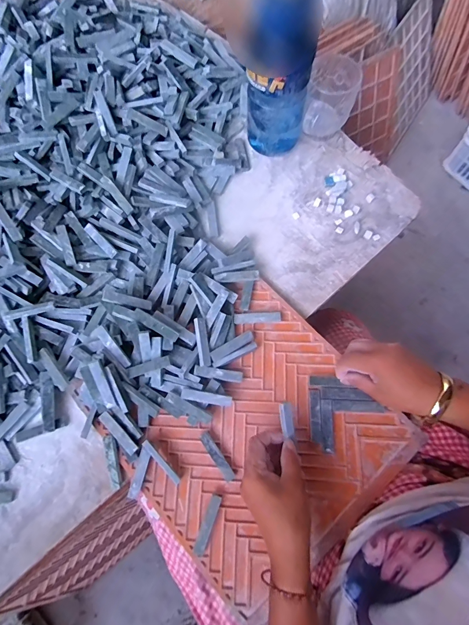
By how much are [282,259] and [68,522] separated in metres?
0.434

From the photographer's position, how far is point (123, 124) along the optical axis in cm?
49.9

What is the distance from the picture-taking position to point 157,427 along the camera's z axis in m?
0.435

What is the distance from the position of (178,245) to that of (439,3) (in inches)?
44.15

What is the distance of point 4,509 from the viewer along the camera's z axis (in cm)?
39.9

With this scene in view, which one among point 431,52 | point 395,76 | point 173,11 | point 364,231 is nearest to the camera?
point 364,231

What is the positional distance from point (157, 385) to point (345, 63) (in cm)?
51.7

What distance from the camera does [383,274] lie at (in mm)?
967

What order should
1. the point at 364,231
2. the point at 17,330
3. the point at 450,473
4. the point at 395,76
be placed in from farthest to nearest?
the point at 395,76 > the point at 364,231 > the point at 17,330 > the point at 450,473

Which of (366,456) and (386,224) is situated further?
(386,224)

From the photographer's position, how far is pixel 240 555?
388 mm

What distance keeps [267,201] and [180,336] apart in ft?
0.831

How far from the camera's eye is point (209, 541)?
15.36 inches

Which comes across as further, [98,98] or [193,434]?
[98,98]

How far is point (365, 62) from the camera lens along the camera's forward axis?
81.0cm

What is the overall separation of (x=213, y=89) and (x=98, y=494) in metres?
0.603

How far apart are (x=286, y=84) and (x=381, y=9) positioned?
0.671m

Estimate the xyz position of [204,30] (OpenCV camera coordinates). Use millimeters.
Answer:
(-55, -521, 628)

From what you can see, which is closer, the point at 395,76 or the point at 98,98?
the point at 98,98

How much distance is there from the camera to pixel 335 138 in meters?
0.550

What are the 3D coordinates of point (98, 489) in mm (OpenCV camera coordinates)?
(-167, 217, 416)

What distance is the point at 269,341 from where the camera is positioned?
18.23 inches

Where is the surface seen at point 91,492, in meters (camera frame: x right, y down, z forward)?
(-0.175, 0.220, 0.417)
